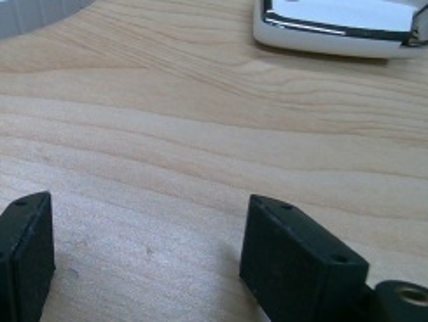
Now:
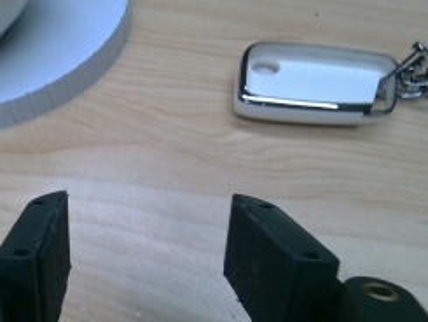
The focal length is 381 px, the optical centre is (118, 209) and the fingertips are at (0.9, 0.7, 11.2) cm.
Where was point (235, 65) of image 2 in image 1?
out of view
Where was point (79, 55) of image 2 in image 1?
out of view
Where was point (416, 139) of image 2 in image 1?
out of view
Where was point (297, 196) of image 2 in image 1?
[328, 131]
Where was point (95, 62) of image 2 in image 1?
out of view
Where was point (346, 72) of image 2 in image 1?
[379, 2]
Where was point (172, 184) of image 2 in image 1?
[183, 111]
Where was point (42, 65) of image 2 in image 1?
out of view
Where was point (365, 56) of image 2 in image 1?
out of view
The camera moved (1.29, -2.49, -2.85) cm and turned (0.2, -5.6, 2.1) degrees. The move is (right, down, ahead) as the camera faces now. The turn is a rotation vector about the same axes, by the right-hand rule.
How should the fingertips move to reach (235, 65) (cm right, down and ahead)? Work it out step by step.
In image 1: out of view, so can't triangulate
Depth by eye ≈ 19.5 cm
Right of the camera = (x - centre x) * depth / focal length = (235 - 118) * 19.5 / 381 = 6.0 cm
Down from the camera = (y - centre y) * depth / focal length = (65 - 209) * 19.5 / 381 = -7.4 cm
From the fingertips = (right, down, depth) - fingertips = (6.0, -7.4, 19.5) - (0.9, 0.7, 11.2) = (5.1, -8.1, 8.3) cm
Is that point where the fingertips would close? no
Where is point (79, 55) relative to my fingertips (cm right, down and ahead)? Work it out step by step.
In image 1: out of view, so can't triangulate
Depth by eye ≈ 18.9 cm
Right of the camera = (x - centre x) * depth / focal length = (79 - 118) * 18.9 / 381 = -1.9 cm
Down from the camera = (y - centre y) * depth / focal length = (55 - 209) * 18.9 / 381 = -7.6 cm
From the fingertips = (right, down, depth) - fingertips = (-1.9, -7.6, 18.9) - (0.9, 0.7, 11.2) = (-2.8, -8.3, 7.7) cm
Is that point where the fingertips would close? no
